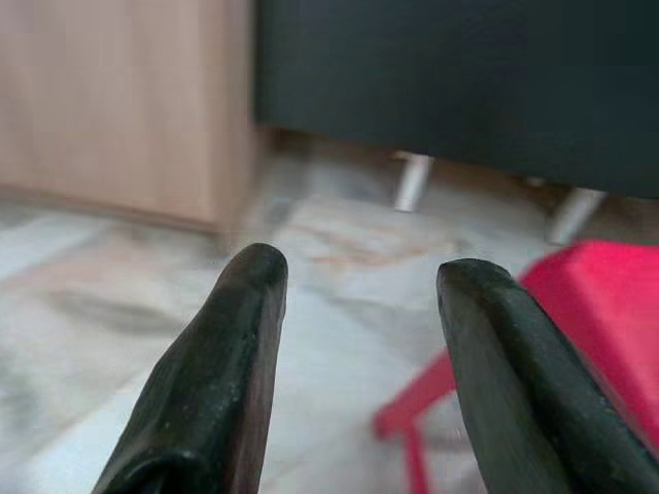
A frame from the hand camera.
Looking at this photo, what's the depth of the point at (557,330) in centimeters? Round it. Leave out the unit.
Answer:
7
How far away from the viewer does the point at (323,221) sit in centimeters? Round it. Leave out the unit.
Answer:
95
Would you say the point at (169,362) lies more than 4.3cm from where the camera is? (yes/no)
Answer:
Yes
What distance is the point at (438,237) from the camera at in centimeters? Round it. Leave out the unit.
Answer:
97
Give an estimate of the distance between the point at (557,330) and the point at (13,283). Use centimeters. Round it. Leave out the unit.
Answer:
90
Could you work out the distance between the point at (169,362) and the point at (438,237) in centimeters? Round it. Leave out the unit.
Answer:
95
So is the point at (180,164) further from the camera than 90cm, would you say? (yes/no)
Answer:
No
